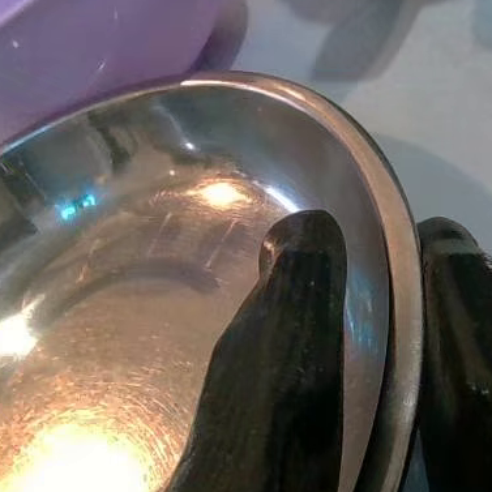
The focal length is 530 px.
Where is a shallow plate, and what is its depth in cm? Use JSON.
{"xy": [76, 274], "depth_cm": 16.4}
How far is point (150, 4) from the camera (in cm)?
15.2
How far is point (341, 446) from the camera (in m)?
0.074
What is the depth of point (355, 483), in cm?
6.9
